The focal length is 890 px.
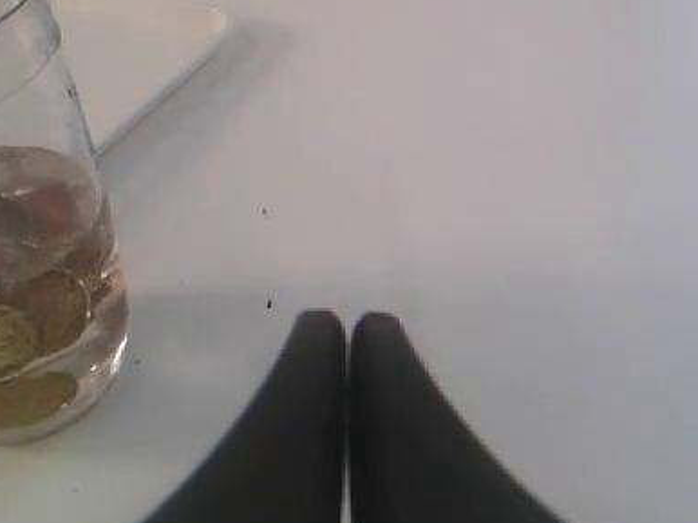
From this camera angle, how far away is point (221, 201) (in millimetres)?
401

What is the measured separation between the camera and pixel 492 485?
8.1 centimetres

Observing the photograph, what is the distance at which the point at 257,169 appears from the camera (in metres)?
0.42

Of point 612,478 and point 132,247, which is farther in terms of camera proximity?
point 132,247

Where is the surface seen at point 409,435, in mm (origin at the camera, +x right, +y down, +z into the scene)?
(6, 17, 88)

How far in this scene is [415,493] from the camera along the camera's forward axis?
0.257ft

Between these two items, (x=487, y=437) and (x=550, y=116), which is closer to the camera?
(x=487, y=437)

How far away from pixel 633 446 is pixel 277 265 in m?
0.15

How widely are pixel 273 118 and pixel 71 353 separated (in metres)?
0.20

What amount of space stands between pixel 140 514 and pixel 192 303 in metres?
0.09

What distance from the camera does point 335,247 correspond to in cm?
37.3

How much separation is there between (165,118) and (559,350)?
24.2 cm

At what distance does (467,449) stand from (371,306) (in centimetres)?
26.1

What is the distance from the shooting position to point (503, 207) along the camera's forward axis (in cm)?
38.3

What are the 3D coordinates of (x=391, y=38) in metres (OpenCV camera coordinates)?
(0.025, -0.128, 0.504)

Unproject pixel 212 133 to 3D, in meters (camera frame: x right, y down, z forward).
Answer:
(-0.069, -0.065, 0.445)

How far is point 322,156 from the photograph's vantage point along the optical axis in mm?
421

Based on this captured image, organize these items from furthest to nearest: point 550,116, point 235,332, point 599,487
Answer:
1. point 550,116
2. point 235,332
3. point 599,487

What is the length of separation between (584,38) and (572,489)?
0.28m

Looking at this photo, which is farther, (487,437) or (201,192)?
(201,192)

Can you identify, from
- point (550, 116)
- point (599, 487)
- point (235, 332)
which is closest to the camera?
point (599, 487)

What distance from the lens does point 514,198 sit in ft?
1.27

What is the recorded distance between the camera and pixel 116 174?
0.42 meters
